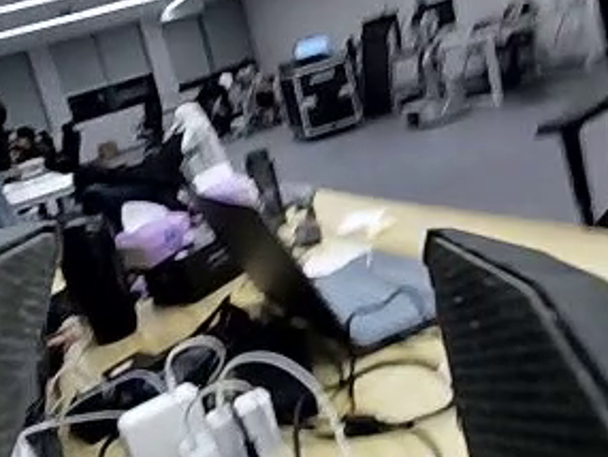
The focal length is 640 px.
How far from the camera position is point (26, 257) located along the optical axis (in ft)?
0.274

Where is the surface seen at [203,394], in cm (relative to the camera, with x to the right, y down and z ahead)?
(-9.4, 15.4, 59.3)

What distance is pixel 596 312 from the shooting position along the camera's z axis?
0.072m

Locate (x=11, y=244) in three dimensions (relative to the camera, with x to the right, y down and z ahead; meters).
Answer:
(-0.038, 0.002, 0.081)

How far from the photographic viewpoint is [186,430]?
0.574 meters

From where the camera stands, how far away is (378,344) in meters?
0.827

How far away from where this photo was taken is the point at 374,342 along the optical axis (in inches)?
32.31

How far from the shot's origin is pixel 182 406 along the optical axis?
586 millimetres

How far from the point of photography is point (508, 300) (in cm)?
7.7

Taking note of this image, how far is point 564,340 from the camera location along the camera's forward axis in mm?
68

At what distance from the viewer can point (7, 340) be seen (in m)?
0.078
